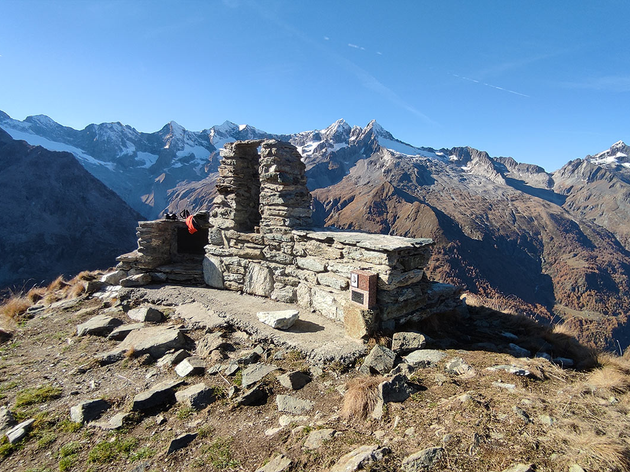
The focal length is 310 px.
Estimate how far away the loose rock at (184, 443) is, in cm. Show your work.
Edge pixels: (167, 448), (198, 434)
Actual size ≈ 40.1 cm
Apparent size = sqrt((198 - 167)^2 + (448 - 434)^2) = 34 px
Distance = focal length * actual size / apparent size = 310 * 40.1 / 34 = 365.6 cm
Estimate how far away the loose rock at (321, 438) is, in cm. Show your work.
Edge pixels: (306, 448), (332, 428)
Actual size ≈ 36.6 cm
Apparent size = sqrt((332 - 306)^2 + (448 - 428)^2) = 33 px
Distance = focal length * actual size / apparent size = 310 * 36.6 / 33 = 343.8 cm
